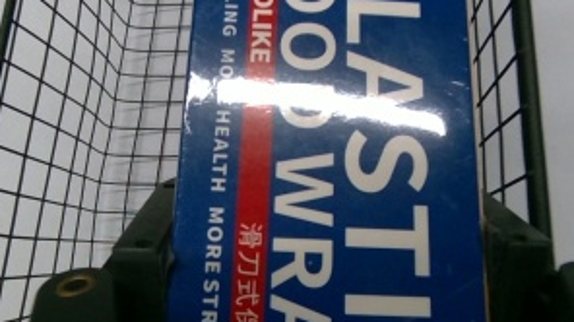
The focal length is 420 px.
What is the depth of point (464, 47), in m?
0.07
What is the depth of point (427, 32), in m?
0.07
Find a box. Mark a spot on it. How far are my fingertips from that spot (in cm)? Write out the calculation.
Where the fingertips would meet: at (309, 204), depth: about 11.2 cm
Box: at (326, 309), depth: about 5.9 cm
Forward = object depth - fingertip depth = 5.9 - 11.2 = -5.3 cm
Right of the fingertips: about -0.2 cm
Down from the fingertips: about 1.1 cm
Straight-line distance = sqrt(forward^2 + right^2 + down^2) = sqrt((-5.3)^2 + (-0.2)^2 + 1.1^2) = 5.4 cm
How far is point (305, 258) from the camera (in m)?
0.06
